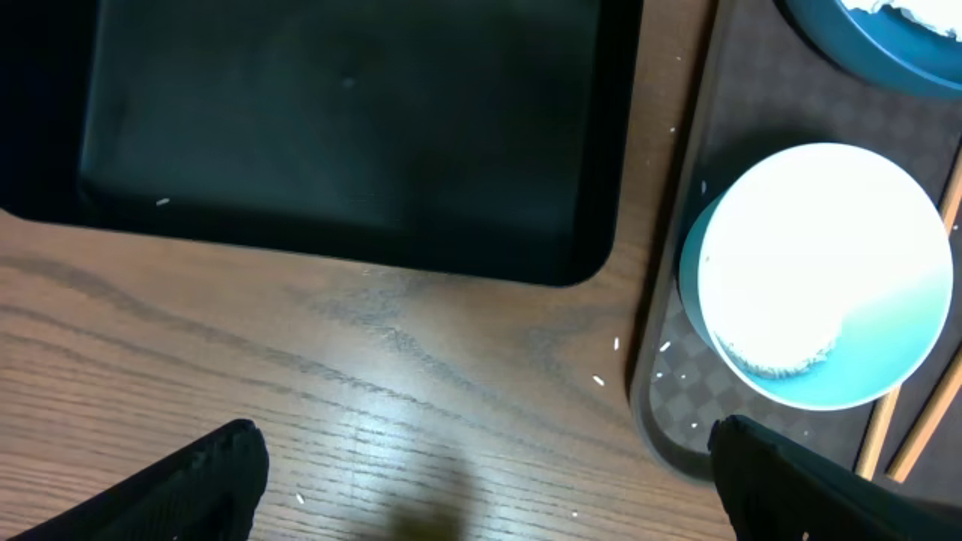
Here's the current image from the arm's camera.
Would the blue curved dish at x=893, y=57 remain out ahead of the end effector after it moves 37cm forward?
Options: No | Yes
No
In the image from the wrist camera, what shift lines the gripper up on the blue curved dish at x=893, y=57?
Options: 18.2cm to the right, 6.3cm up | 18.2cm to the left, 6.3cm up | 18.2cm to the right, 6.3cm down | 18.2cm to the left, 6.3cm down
18.2cm to the right, 6.3cm up
